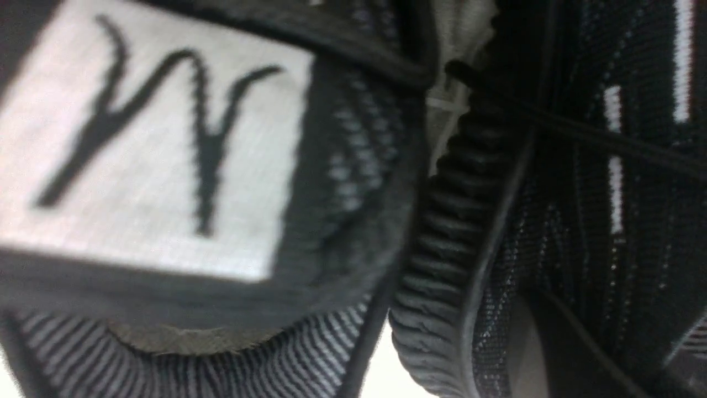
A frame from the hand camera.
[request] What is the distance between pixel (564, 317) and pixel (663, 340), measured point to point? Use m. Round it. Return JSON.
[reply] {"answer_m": 0.02}
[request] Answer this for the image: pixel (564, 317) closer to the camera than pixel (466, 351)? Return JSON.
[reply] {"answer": true}
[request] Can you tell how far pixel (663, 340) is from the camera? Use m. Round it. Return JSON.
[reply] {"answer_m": 0.09}
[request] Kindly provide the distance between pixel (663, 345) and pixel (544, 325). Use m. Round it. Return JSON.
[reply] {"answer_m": 0.02}
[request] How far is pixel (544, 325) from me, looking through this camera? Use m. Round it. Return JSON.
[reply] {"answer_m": 0.11}
